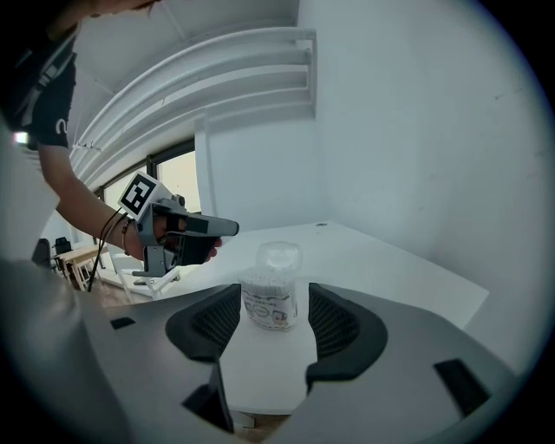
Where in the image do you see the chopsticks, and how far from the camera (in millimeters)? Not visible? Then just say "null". null
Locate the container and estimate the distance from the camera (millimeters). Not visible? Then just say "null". column 270, row 294, 126 millimeters
